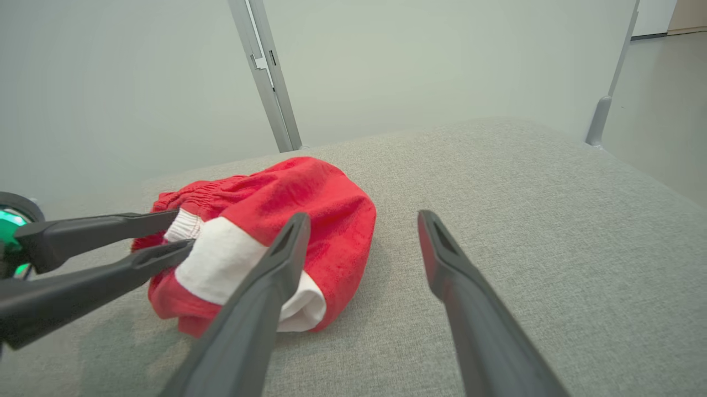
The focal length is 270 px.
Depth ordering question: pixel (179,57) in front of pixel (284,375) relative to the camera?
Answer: No
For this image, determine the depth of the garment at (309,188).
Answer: Its depth is about 18.5 cm.
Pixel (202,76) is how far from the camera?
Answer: Estimated at 68.3 cm.
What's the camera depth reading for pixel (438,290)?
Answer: About 8.6 cm.
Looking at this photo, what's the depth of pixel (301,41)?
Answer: It's about 67.1 cm away.
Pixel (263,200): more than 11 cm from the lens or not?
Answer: Yes
